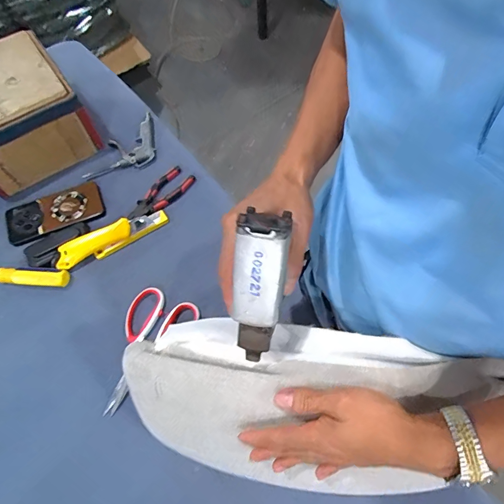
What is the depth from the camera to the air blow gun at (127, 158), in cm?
69.6
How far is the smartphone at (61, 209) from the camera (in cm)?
64.7
